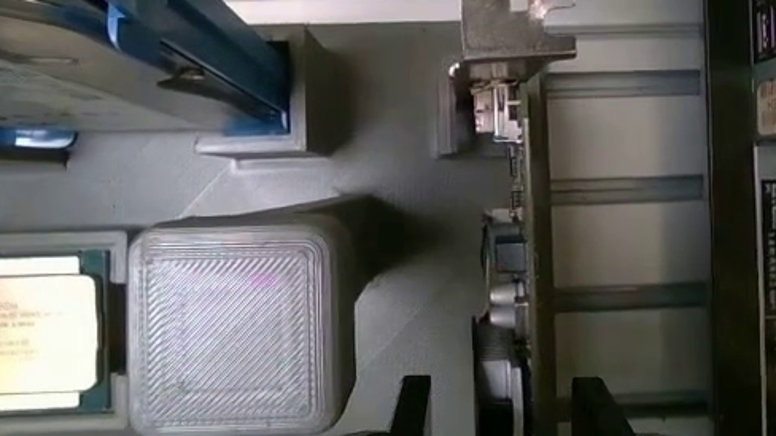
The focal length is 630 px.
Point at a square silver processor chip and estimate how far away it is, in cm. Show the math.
Pixel: (29, 325)
Edge pixels: (31, 276), (31, 393)
Span in pixels = 393 − 276 = 117 px
Real span ≈ 3.8 cm
Depth = focal length × real span / span in pixels = 630 × 3.8 / 117 = 20.5 cm
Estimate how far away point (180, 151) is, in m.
0.221
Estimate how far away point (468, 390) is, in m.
0.221
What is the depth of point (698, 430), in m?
0.228
